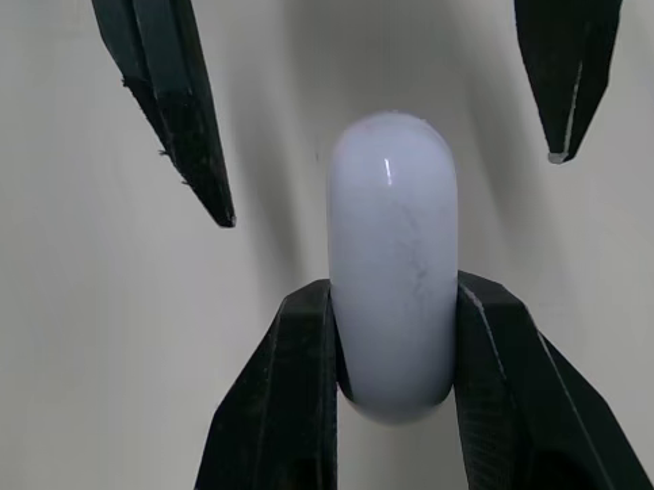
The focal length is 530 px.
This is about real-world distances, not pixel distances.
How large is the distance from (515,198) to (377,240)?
124mm

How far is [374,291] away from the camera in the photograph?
7.7 cm

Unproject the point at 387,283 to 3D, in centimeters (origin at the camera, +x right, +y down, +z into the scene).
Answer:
(0.9, 0.6, 7.7)

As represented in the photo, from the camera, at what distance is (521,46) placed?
120 millimetres

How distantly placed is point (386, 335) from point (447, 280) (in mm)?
12

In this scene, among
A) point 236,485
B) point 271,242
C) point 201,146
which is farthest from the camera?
point 271,242

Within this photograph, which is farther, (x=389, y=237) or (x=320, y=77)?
(x=320, y=77)

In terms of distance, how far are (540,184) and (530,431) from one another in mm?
143

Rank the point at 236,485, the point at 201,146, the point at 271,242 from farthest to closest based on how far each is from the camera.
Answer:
the point at 271,242, the point at 201,146, the point at 236,485

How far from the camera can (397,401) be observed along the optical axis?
0.08 m

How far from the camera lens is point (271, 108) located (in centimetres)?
18.9

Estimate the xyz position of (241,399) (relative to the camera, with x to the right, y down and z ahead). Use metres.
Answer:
(-0.011, 0.019, 0.067)

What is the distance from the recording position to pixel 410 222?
7.6 centimetres

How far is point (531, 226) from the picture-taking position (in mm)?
182

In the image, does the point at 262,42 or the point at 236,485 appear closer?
the point at 236,485

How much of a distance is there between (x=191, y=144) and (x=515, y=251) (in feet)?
0.40

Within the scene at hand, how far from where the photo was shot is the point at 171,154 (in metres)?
0.10

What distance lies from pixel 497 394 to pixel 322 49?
6.27 inches

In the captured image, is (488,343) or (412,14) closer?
(488,343)

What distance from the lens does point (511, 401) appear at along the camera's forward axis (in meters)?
0.06

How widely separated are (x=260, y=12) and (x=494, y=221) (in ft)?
0.38

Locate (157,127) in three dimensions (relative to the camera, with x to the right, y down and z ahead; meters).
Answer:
(-0.031, -0.022, 0.098)

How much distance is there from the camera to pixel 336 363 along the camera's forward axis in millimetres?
82
